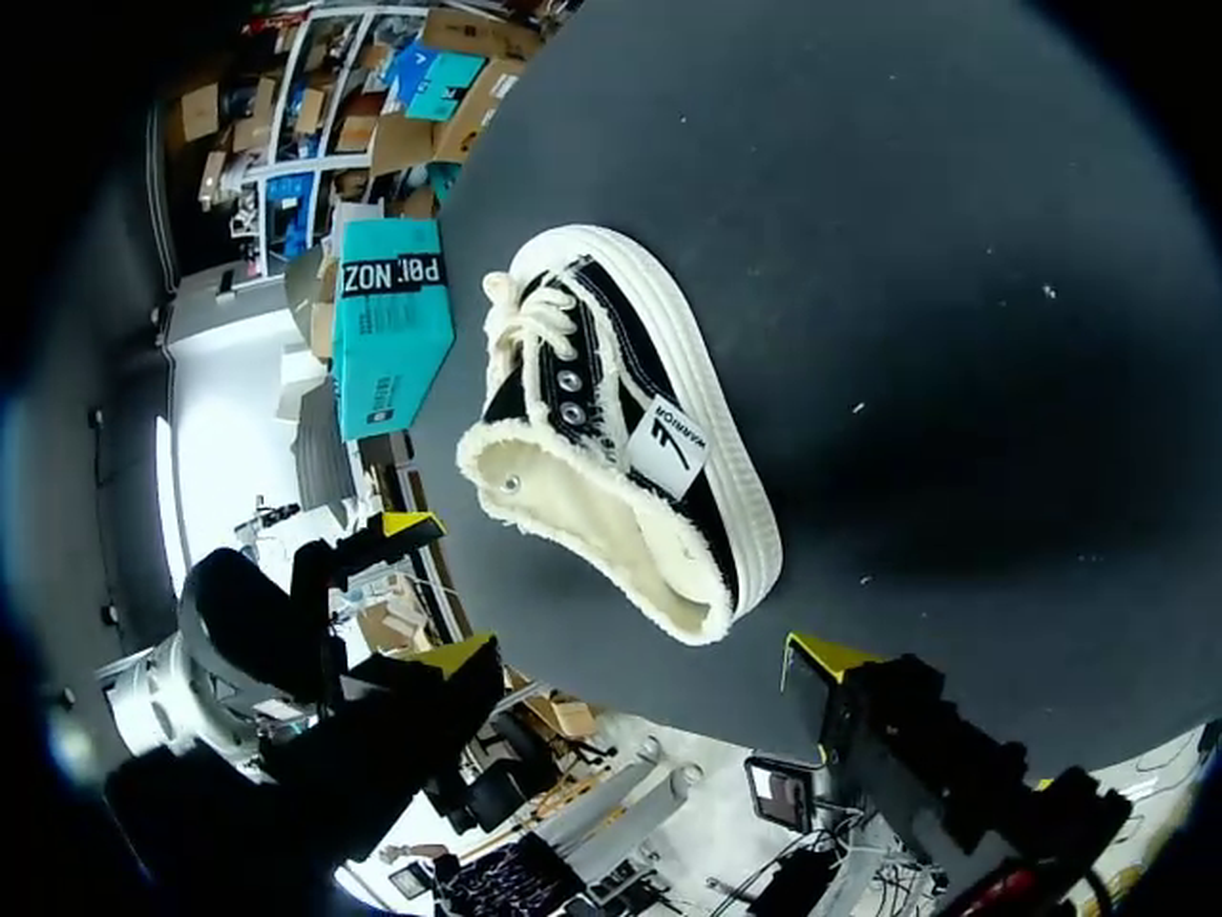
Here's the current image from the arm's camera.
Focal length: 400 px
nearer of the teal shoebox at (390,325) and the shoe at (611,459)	The shoe.
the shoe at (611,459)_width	0.140 m.
